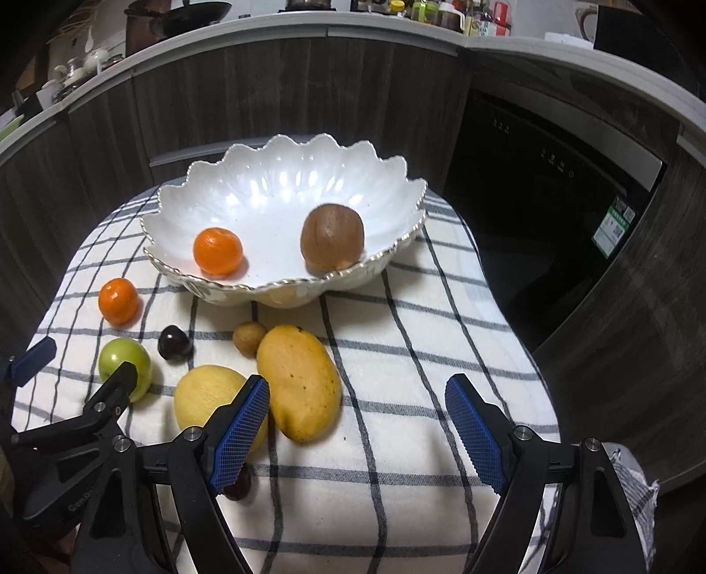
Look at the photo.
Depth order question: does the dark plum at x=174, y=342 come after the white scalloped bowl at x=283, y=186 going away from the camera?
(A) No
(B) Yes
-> (A)
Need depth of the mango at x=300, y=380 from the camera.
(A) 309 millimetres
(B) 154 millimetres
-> (B)
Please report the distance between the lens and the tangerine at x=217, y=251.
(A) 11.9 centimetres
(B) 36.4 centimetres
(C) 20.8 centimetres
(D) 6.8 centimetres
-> (C)
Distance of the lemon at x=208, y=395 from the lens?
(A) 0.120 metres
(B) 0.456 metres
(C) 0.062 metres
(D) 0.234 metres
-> (A)
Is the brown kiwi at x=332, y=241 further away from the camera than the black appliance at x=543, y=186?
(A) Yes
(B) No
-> (B)
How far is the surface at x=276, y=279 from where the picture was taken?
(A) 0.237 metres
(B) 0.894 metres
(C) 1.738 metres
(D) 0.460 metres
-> (A)
